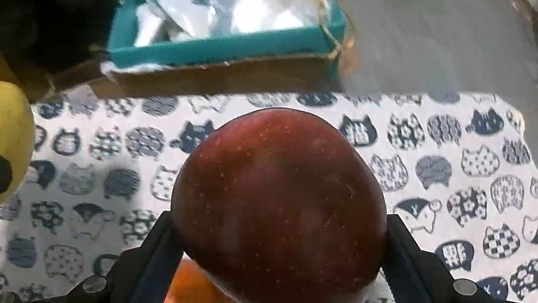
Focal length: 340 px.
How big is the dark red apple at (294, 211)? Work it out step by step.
Physical size ≈ 5.9 cm
Endpoints: (217, 284), (356, 153)
Size in the image = √((356 - 217)² + (284 - 153)²) = 191 px
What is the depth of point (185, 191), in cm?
10.2
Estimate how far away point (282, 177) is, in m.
0.090
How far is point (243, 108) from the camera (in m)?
0.333
